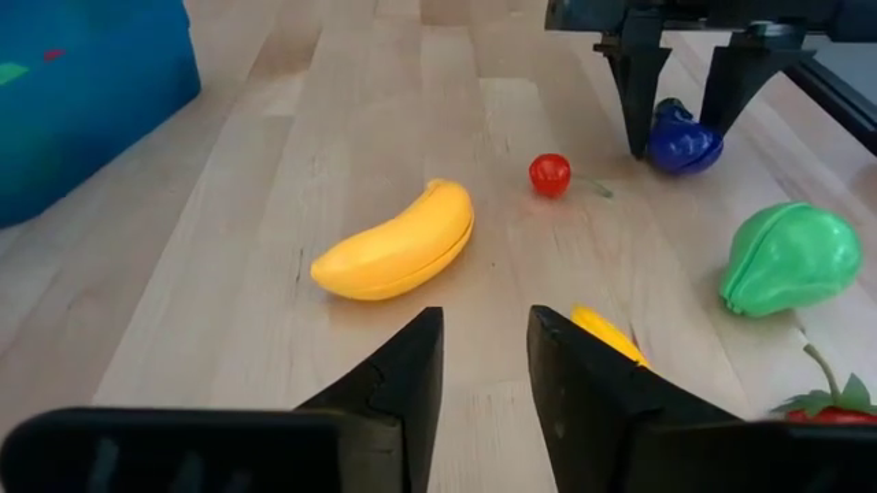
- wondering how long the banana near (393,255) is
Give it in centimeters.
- 8.2 cm
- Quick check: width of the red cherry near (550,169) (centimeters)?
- 2.3 cm
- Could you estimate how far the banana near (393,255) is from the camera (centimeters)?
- 20.4 cm
